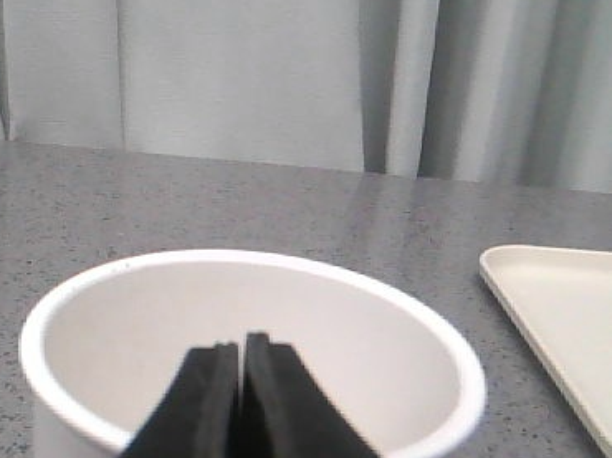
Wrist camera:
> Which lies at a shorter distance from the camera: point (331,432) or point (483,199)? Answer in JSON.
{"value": "point (331,432)"}
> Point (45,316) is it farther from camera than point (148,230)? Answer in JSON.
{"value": false}
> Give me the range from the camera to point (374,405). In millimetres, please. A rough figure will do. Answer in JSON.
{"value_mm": 197}
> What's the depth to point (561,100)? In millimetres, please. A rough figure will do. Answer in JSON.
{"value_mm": 669}
